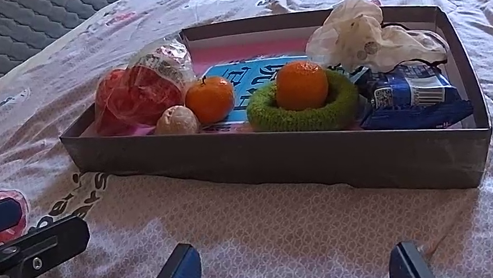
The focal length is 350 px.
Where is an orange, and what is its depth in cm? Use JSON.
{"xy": [302, 85], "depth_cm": 22.4}
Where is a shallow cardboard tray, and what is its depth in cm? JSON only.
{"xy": [417, 158], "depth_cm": 17.3}
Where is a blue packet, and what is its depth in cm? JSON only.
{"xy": [414, 96], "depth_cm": 19.4}
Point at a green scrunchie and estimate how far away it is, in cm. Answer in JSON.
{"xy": [340, 109], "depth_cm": 21.4}
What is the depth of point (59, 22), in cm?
74.5
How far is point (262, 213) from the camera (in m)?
0.184
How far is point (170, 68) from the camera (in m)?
0.236
